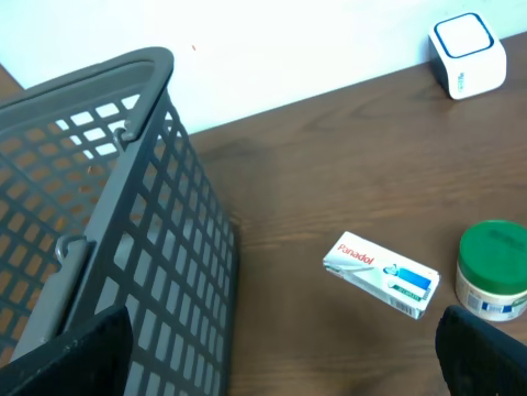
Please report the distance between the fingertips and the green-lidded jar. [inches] The distance separating the green-lidded jar from the fingertips is 11.2 inches.
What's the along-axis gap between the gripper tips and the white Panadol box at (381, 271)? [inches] Along where the gripper points, the separation between its tips and the white Panadol box is 9.7 inches.
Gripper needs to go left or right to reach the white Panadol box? Relative to my fingers, the white Panadol box is on my right.
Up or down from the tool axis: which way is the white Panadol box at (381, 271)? To aim directly at the white Panadol box at (381, 271), the end effector must shift, in its own frame, down.
